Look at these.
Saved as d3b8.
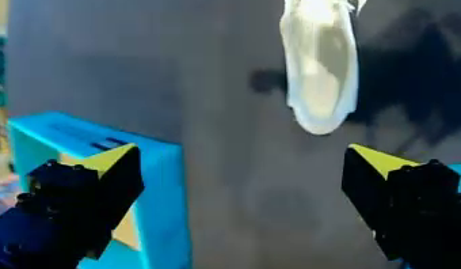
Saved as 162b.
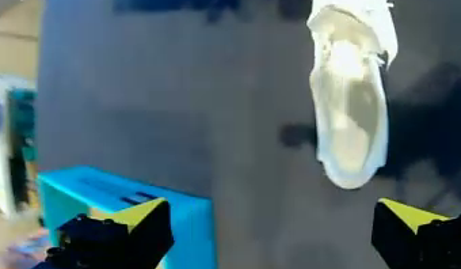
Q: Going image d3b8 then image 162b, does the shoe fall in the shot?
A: yes
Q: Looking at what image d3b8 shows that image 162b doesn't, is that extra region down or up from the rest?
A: down
